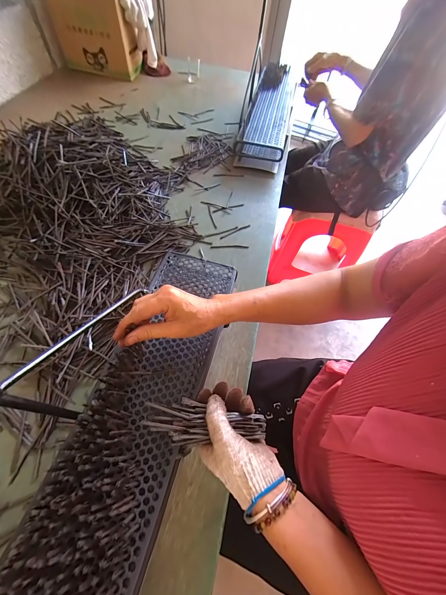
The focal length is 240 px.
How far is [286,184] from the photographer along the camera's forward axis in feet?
2.928

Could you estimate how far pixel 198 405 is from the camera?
0.324 m

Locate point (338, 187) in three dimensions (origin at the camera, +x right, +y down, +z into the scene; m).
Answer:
(0.402, -0.383, 0.832)

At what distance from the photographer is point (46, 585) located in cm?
22.2

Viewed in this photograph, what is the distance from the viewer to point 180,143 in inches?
33.59

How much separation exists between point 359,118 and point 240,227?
461 millimetres

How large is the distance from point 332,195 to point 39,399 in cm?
99.1

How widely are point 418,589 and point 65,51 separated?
179.1cm

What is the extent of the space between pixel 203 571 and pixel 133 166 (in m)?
0.854

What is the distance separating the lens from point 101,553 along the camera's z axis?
0.806 feet

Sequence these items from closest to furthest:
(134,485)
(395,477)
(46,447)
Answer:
1. (395,477)
2. (134,485)
3. (46,447)

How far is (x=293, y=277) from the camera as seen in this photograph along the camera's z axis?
1.231 meters

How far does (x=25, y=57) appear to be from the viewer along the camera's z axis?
965 millimetres

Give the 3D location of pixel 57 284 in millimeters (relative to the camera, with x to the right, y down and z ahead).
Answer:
(-344, -27, 498)

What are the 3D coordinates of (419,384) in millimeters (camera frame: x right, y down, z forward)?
(179, 79, 219)

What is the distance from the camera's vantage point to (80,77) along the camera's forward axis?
1.051m

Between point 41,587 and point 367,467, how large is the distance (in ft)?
1.062

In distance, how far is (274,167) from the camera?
779mm

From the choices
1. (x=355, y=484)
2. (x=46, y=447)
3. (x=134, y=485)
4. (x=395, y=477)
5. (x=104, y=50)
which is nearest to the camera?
(x=395, y=477)

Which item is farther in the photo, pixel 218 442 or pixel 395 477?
pixel 218 442

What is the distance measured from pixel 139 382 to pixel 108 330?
0.160 meters

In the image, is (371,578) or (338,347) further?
(338,347)

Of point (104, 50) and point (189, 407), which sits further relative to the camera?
point (104, 50)
